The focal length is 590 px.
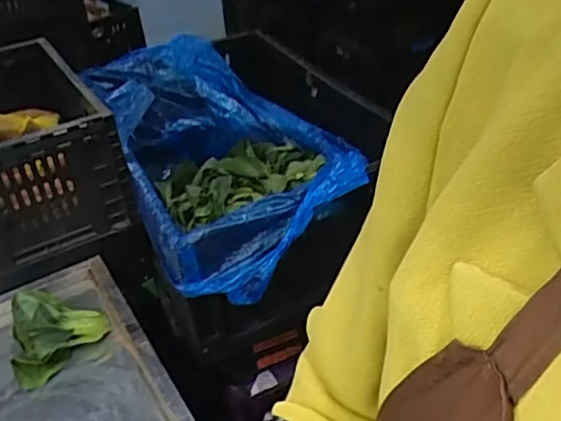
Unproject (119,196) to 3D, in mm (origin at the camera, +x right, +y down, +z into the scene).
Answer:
(-235, -21, 872)

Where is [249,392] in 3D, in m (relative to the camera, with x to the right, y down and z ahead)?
(-0.051, 0.304, 0.995)

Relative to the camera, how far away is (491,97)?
232mm

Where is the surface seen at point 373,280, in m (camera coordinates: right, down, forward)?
(0.047, 0.035, 0.300)

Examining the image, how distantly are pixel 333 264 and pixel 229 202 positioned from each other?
20.4 centimetres

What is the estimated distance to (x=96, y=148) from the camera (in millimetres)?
816

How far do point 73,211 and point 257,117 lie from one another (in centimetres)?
42.0

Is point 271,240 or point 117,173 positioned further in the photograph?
point 117,173

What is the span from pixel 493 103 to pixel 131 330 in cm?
63.8

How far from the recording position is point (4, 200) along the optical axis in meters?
0.791

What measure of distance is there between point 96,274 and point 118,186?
0.130m

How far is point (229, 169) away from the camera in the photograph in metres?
0.996

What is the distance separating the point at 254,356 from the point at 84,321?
1.063 ft

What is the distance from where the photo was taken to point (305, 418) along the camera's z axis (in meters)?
0.364

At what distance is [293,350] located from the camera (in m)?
0.991

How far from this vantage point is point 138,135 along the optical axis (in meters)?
1.047

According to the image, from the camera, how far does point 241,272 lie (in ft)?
2.375

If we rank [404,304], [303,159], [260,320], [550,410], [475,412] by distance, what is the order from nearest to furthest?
[550,410] → [475,412] → [404,304] → [260,320] → [303,159]

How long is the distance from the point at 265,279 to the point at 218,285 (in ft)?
0.202

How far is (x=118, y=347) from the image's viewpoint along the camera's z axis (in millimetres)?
774

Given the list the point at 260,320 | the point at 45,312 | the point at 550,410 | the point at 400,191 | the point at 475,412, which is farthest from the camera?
the point at 260,320

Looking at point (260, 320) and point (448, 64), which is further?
point (260, 320)

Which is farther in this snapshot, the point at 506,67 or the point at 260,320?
the point at 260,320
